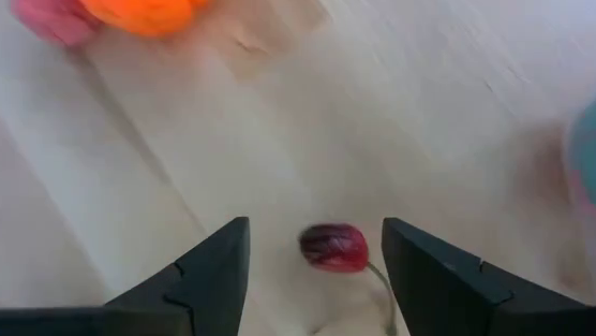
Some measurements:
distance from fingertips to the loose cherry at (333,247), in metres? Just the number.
0.006
